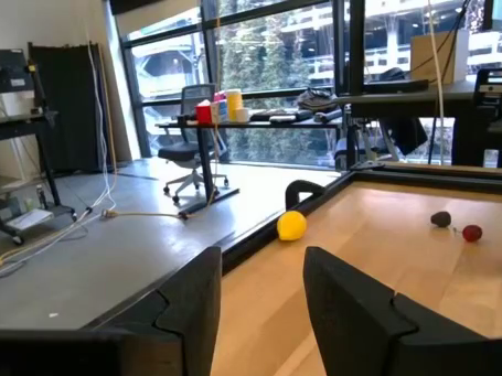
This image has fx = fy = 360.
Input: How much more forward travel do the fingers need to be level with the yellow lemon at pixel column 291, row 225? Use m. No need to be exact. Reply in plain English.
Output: The remaining forward travel before the fingers are even with the yellow lemon at pixel column 291, row 225 is 0.38m.
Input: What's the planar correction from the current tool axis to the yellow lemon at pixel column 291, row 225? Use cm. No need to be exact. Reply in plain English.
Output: The alignment correction needed for the yellow lemon at pixel column 291, row 225 in the tool frame is 7cm right and 15cm down.
